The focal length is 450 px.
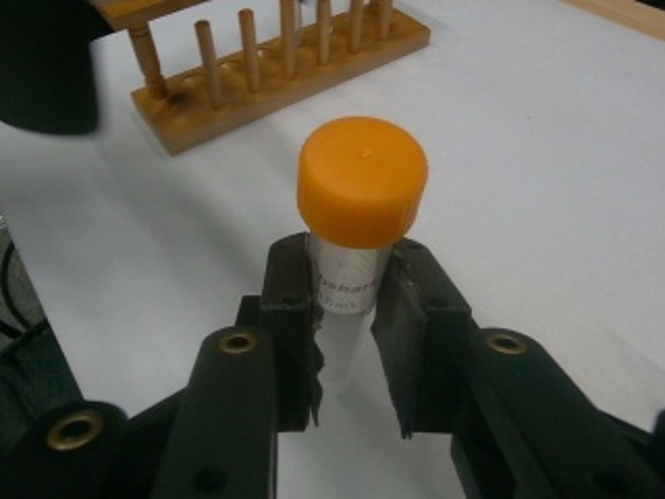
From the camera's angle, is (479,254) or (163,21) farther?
(163,21)

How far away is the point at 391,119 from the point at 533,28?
18.5cm

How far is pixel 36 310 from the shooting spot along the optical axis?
0.957m

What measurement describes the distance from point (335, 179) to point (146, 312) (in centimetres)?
20.3

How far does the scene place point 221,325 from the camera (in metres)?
0.228

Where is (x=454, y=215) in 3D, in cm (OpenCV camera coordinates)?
(7.2, -2.1, 27.6)

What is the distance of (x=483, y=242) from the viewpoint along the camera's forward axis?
264 mm

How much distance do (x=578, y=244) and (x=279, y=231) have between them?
0.170m

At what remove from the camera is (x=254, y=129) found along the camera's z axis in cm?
32.2

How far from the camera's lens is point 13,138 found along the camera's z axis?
0.313 meters

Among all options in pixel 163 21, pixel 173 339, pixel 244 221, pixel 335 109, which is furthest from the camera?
pixel 163 21

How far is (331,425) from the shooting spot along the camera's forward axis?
200 mm

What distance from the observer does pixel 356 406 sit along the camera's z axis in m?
0.205

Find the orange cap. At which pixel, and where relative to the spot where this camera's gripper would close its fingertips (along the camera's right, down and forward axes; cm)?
[360,181], offset (0.3, -1.5, -5.5)

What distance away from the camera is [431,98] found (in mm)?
346

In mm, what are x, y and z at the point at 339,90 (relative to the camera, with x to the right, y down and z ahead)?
(5, -124, 351)

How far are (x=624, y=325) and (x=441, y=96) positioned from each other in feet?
0.658

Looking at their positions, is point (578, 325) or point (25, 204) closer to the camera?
point (578, 325)
